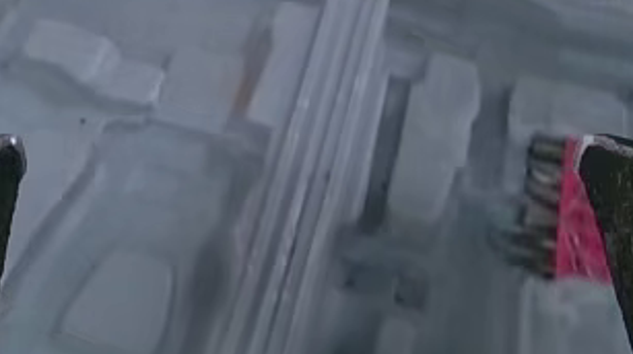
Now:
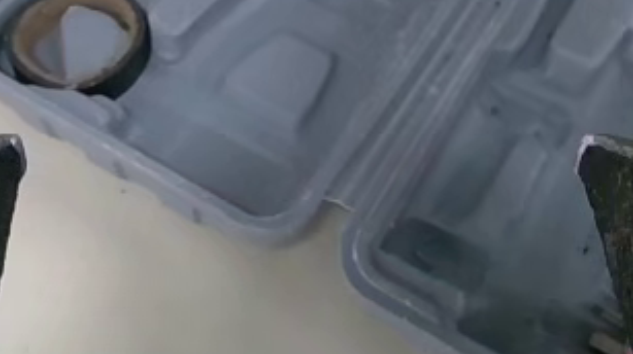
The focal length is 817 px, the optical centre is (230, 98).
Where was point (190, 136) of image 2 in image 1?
out of view
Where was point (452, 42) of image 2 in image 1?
[293, 229]
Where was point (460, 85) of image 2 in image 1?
[313, 278]
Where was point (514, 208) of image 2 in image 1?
out of view
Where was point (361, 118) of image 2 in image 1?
[220, 342]
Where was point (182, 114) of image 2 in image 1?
out of view
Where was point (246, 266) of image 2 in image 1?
out of view
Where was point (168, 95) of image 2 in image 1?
out of view
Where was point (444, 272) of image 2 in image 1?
out of view
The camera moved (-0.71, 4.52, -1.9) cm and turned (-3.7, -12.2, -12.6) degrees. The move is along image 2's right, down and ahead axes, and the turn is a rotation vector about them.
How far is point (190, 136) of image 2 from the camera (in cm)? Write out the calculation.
Same point in image 1: out of view, so can't triangulate
Estimated depth: about 23.2 cm
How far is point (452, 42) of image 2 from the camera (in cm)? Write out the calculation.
Same point in image 1: (293, 229)
Lens distortion: small
Corrected for the turn = (293, 229) rotated by (3.7, 12.2, 12.6) degrees = (445, 210)
Disparity in y = 210 - 42 = 168 px
Pixels from centre = 210 - 98 = 112 px
Depth = (focal length * move down - pixels from centre * move ahead) / disparity = (817 * 4.52 - 112 * (-1.9)) / 168 = (3692.84 - (-212.8)) / 168 = 3905.64 / 168 = 23.2 cm
